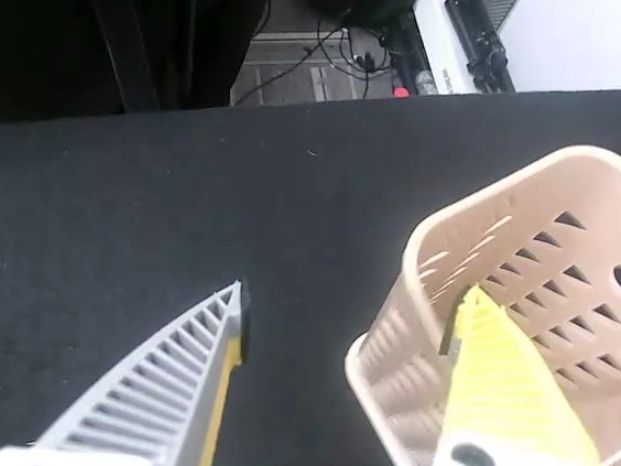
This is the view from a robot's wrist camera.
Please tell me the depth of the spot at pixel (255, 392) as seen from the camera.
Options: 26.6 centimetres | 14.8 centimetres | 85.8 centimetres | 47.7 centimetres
26.6 centimetres

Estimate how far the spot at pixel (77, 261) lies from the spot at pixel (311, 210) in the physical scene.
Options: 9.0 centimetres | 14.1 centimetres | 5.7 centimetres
14.1 centimetres

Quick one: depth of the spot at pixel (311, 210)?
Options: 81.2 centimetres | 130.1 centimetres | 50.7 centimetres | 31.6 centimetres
31.6 centimetres

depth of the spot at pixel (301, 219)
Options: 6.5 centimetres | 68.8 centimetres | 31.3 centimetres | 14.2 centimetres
31.3 centimetres

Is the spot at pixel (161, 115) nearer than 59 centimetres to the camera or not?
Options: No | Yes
Yes

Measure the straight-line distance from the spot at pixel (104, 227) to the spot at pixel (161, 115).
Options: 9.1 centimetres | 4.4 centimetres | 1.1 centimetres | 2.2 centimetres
9.1 centimetres

